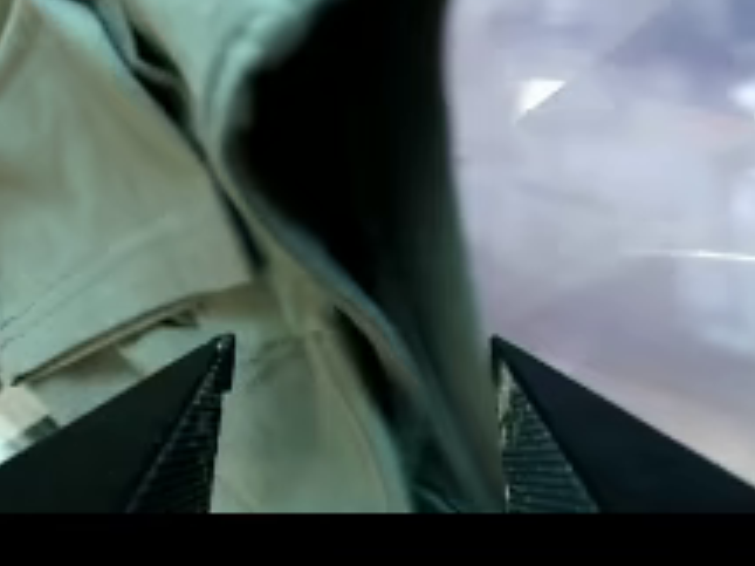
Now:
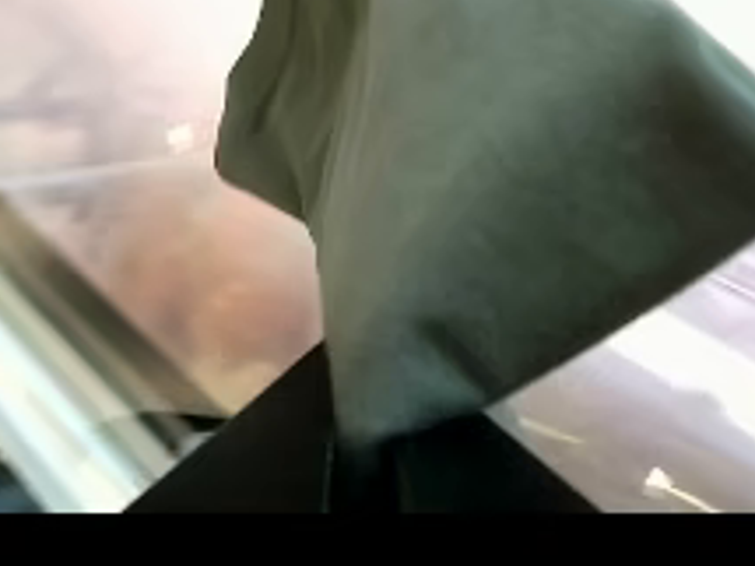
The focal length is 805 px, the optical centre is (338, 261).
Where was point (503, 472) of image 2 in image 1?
on the gripper
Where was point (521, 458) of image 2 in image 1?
on the gripper
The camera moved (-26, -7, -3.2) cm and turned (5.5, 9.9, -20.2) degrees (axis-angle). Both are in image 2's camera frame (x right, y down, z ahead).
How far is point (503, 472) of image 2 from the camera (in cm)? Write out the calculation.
Match in image 1: it moves with the camera, so can't triangulate
Estimated depth ~ 10.7 cm
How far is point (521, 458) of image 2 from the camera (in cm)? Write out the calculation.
Match in image 1: it moves with the camera, so can't triangulate
Estimated depth ~ 11.4 cm
